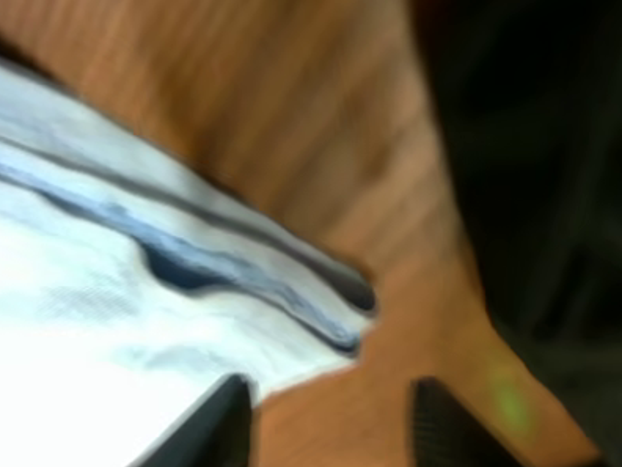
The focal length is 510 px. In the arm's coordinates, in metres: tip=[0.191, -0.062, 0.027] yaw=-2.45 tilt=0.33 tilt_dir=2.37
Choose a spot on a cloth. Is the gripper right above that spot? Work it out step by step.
Cloth: pixel (60, 285)
Going straight down, the gripper lands at: (325, 259)
Error right in the image: about -0.065 m
Error up in the image: about -0.007 m
Image right, in the arm's axes = (cos(yaw), sin(yaw)) = (cos(-2.45), sin(-2.45)) = (-0.770, -0.638)
Image up, in the arm's axes = (-sin(yaw), cos(yaw)) = (0.638, -0.770)
Move = error right * image right + error up * image up = -0.065 * (-0.770, -0.638) + (-0.007) * (0.638, -0.770) = (0.046, 0.047) m
Target = tip + move = (0.191, -0.062) + (0.046, 0.047) = (0.237, -0.015) m
Distance to move = sqrt(0.046^2 + 0.047^2) = 0.066 m
Lined up (within 0.02 m)? 0.066 >= 0.02, so no
